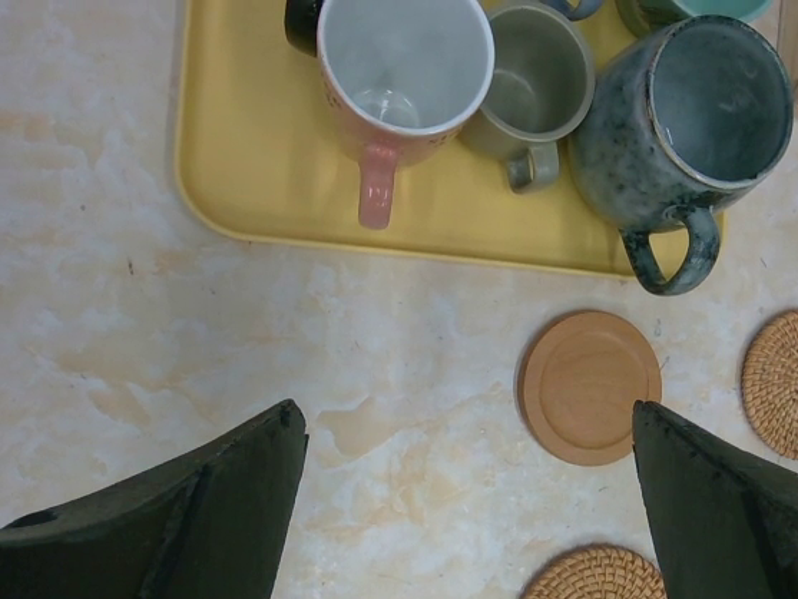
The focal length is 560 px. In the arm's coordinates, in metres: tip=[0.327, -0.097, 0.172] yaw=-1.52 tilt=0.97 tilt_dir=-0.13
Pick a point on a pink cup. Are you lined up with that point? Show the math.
Pink cup: pixel (406, 63)
Where the gripper would land if lowered vertically: (398, 401)
Offset right in the picture: about -0.004 m
Offset up in the picture: about 0.164 m
Picture right, in the arm's axes = (cos(yaw), sin(yaw)) = (cos(-1.52), sin(-1.52)) = (0.051, -0.999)
Picture up, in the arm's axes = (-sin(yaw), cos(yaw)) = (0.999, 0.051)
Move = offset right * picture right + offset up * picture up = -0.004 * (0.051, -0.999) + 0.164 * (0.999, 0.051) = (0.164, 0.012) m
New position = tip + move = (0.327, -0.097) + (0.164, 0.012) = (0.491, -0.085) m
Length of the move = sqrt(0.164^2 + 0.012^2) = 0.164 m
Lined up (within 0.02 m)? 0.164 >= 0.02, so no
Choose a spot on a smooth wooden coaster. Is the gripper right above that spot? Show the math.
Smooth wooden coaster: pixel (590, 364)
Where the gripper would land if lowered vertically: (398, 401)
Offset right in the picture: about 0.110 m
Offset up in the picture: about 0.020 m
Picture right, in the arm's axes = (cos(yaw), sin(yaw)) = (cos(-1.52), sin(-1.52)) = (0.051, -0.999)
Picture up, in the arm's axes = (-sin(yaw), cos(yaw)) = (0.999, 0.051)
Move = offset right * picture right + offset up * picture up = 0.110 * (0.051, -0.999) + 0.020 * (0.999, 0.051) = (0.026, -0.109) m
New position = tip + move = (0.327, -0.097) + (0.026, -0.109) = (0.353, -0.206) m
Length of the move = sqrt(0.026^2 + (-0.109)^2) = 0.112 m
Lined up (within 0.02 m)? 0.112 >= 0.02, so no
